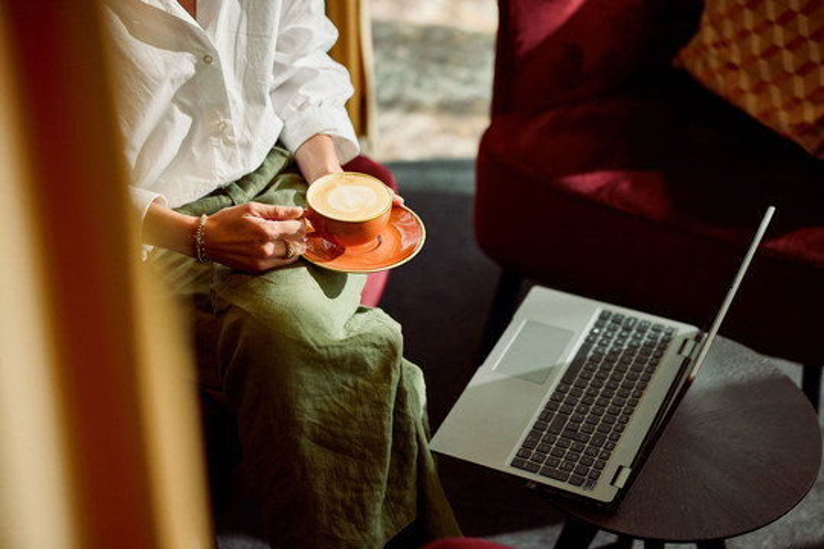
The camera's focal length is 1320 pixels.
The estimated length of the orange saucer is 0.13 m.
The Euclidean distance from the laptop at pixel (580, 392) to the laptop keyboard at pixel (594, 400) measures 0.02 m.
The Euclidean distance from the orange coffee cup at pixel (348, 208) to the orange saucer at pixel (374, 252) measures 0.06 m.
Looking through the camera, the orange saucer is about 1.45 m away.
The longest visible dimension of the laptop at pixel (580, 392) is 0.45 m.
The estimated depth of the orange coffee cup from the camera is 1.42 m.
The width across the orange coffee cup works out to 0.09 m.
